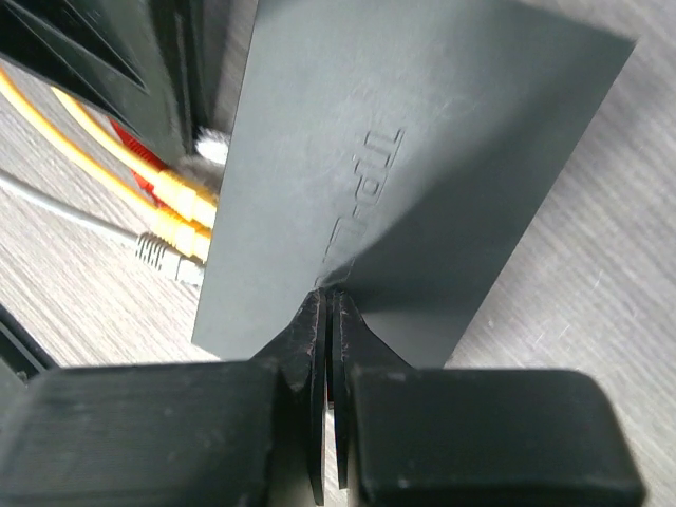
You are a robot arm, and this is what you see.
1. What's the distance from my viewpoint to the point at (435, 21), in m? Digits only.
0.111
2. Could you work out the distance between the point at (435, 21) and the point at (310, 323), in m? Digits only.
0.088
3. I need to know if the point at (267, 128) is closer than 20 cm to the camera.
yes
